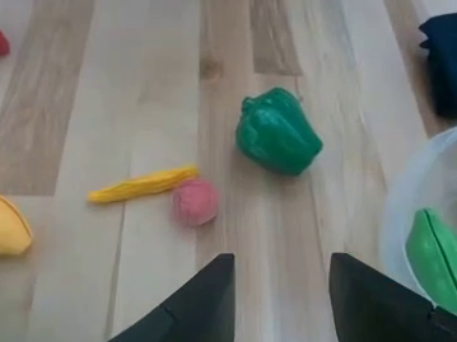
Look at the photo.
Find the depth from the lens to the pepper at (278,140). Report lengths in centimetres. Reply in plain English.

The camera is separated from the pepper at (278,140) by 25.3 centimetres.

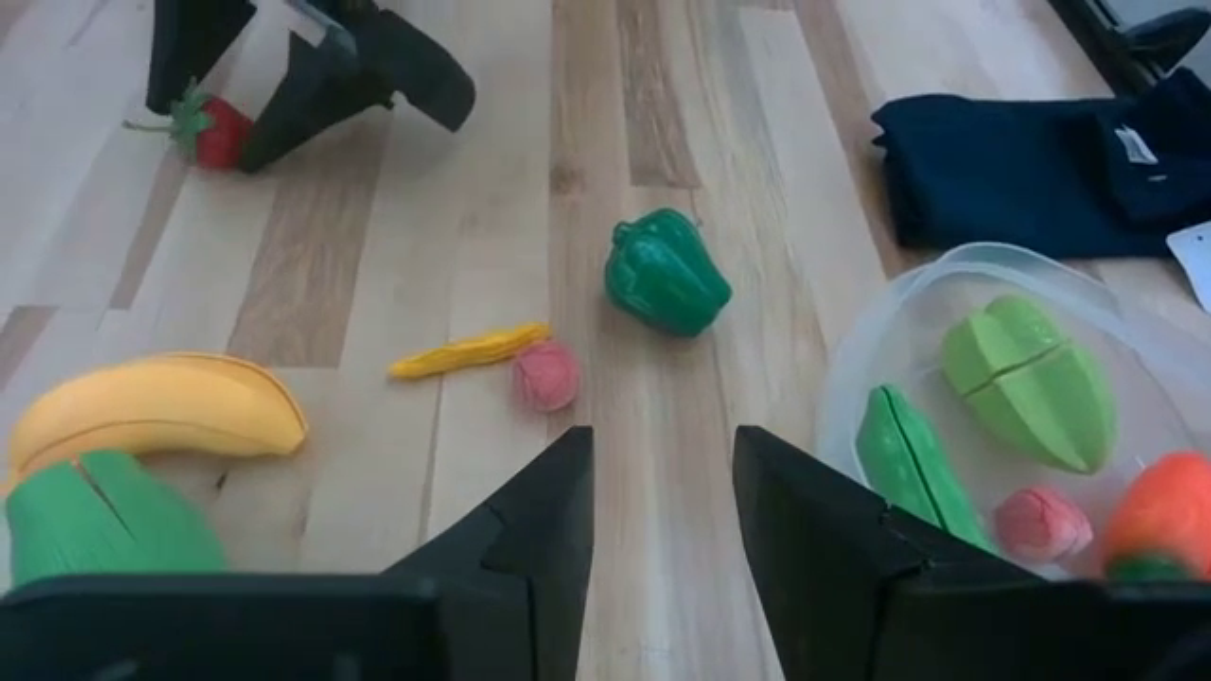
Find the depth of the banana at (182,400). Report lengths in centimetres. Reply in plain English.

The camera is separated from the banana at (182,400) by 21.1 centimetres.

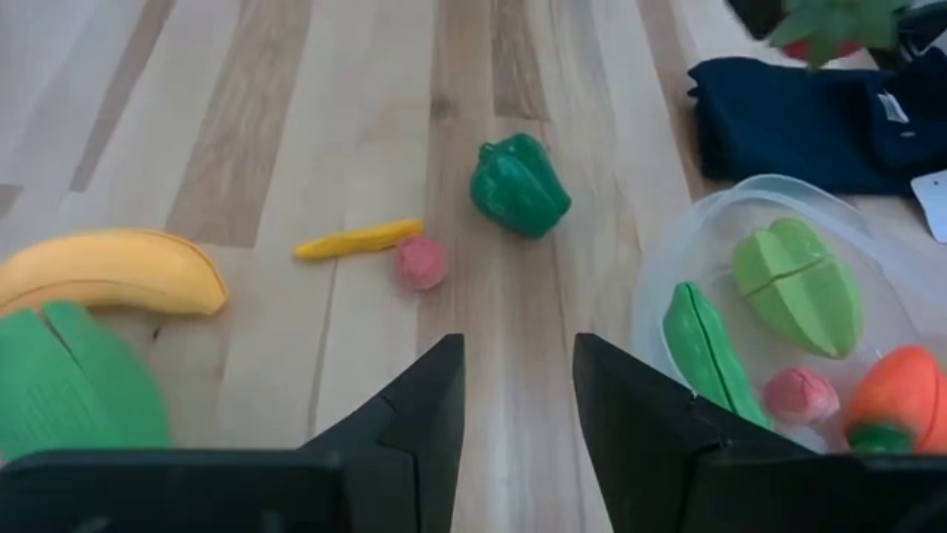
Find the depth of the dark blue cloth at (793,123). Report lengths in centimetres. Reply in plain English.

The camera is separated from the dark blue cloth at (793,123) by 35.4 centimetres.

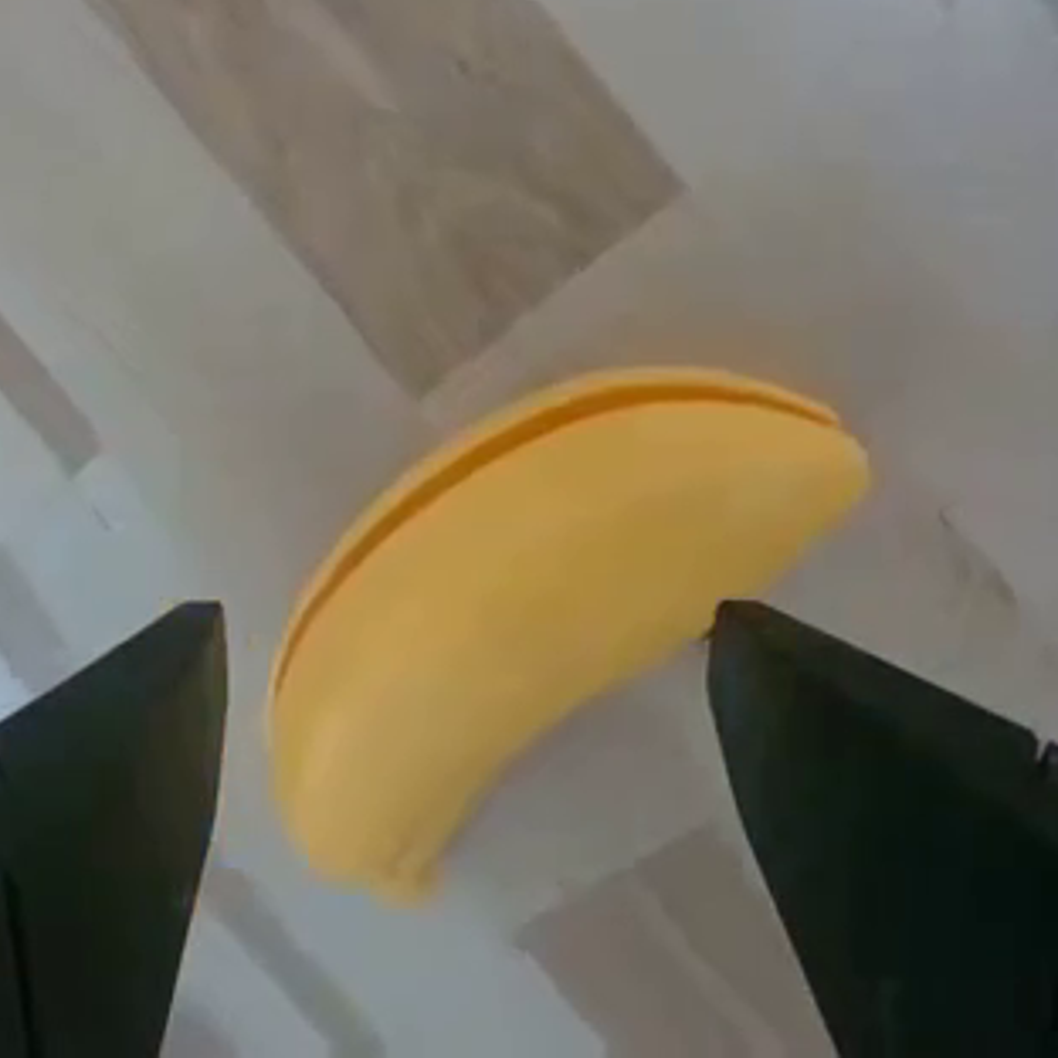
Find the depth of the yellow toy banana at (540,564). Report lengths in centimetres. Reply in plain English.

The camera is separated from the yellow toy banana at (540,564) by 12.3 centimetres.

